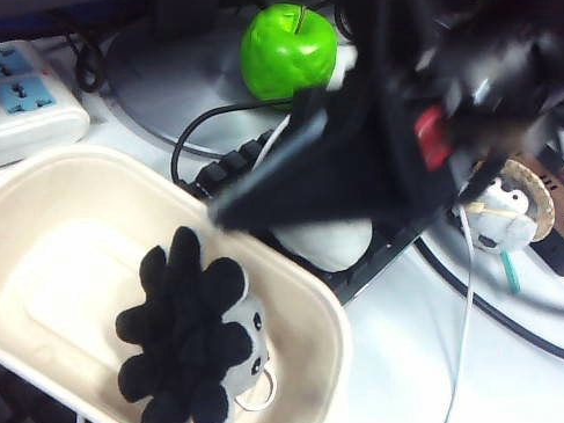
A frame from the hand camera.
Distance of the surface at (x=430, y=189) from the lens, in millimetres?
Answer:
Estimated at 200 mm.
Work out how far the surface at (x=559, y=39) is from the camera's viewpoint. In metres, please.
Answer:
It's 0.224 m away.
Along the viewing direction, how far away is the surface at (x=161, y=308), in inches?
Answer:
Approximately 9.5 in.
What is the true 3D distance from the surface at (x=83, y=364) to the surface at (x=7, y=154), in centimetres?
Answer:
My estimate is 18.7 cm.
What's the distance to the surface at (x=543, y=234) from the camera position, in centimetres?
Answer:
About 40.0 cm from the camera.
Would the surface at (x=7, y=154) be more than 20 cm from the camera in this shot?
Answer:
yes
